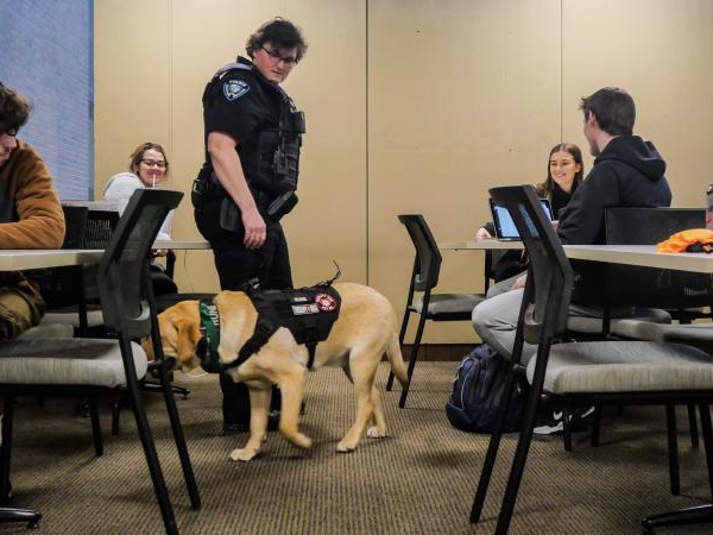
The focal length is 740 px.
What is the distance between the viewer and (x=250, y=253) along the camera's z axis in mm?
2597

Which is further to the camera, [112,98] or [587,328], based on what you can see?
[112,98]

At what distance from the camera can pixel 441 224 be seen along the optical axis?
4657mm

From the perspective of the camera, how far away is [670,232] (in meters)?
2.50

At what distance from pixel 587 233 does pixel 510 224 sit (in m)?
1.08

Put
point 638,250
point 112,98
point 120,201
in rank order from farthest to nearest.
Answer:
point 112,98
point 120,201
point 638,250

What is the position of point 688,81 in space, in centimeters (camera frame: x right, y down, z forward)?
(210, -118, 480)

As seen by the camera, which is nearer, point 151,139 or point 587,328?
point 587,328

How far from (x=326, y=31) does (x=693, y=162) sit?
245cm

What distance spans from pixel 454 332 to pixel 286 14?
7.25 feet

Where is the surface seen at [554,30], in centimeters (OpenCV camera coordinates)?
(123, -148, 470)

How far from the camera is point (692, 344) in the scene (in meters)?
2.01

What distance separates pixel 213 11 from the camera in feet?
14.9

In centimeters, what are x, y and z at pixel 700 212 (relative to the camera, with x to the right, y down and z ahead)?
(114, -18, 253)

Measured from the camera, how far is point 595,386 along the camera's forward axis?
147 centimetres

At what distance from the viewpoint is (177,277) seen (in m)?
4.55

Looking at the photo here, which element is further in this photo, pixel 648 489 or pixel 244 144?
pixel 244 144

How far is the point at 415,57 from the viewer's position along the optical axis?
182 inches

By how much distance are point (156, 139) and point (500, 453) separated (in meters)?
3.03

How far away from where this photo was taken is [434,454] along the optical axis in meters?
2.45

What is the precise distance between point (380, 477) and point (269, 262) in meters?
0.87

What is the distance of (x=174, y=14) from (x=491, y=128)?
208 cm

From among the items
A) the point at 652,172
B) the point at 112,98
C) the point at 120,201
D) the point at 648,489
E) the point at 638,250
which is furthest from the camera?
the point at 112,98
